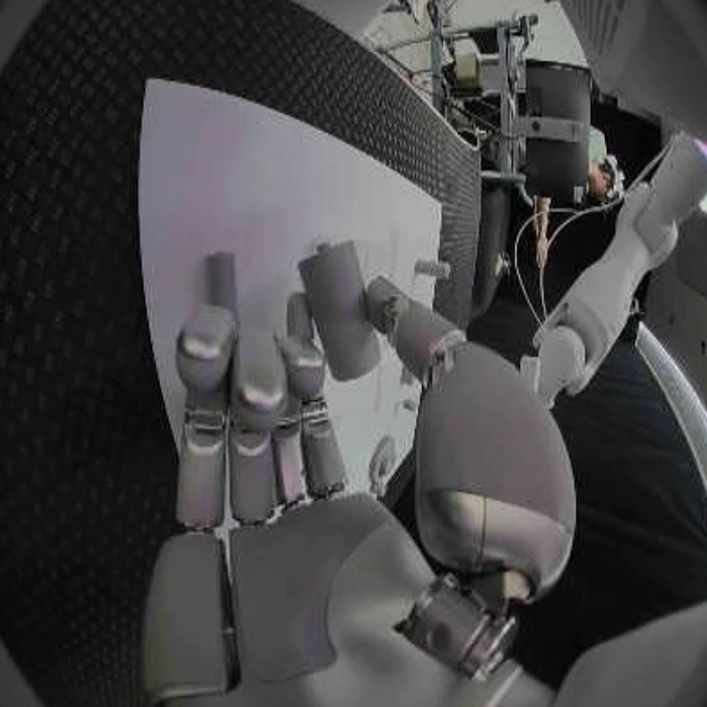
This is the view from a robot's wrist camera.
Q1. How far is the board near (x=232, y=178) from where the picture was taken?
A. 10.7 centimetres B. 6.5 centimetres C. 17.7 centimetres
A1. A

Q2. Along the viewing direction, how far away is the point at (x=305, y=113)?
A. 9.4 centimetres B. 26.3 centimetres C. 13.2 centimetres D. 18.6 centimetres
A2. C

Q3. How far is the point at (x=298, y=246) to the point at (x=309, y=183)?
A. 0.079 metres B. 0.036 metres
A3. B

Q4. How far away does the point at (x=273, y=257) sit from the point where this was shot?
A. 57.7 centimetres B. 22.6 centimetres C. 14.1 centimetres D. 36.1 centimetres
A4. C

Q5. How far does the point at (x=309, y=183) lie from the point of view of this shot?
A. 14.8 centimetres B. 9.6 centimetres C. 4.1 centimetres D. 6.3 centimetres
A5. A

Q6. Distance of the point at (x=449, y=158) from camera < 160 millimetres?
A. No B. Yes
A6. A

